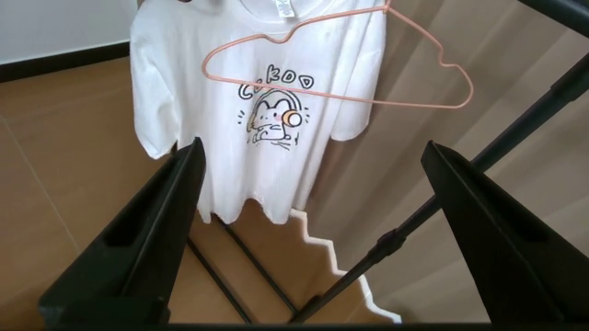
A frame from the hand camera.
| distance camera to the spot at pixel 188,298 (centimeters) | 102.7 |
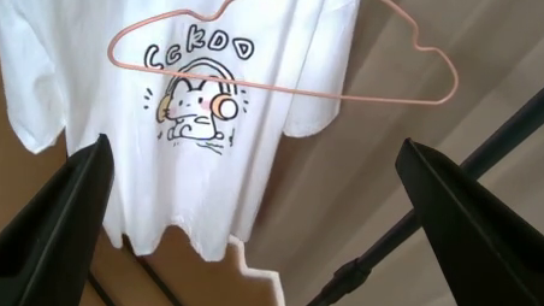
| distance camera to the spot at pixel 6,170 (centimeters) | 111.7 |
